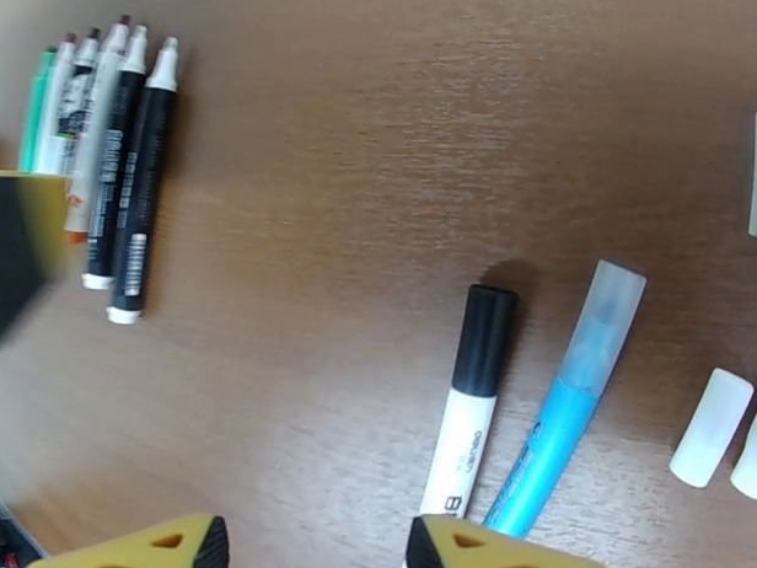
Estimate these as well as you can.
Any idea how far the frosted cap at 717,418 is from the black cap at 490,309 (cm)? Round it. Answer in JSON.
=> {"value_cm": 8}
Give the true size of the black cap at 490,309 along its longest axis. Report lengths in cm. Round it. Answer in JSON.
=> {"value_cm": 3}
How far away does the frosted cap at 717,418 sit from the point where this was shot (cm)? Round it. Answer in JSON.
=> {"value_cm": 11}
How far is the black cap at 490,309 from me, looking through this camera (cm)? Round it. Answer in JSON.
=> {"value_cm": 14}
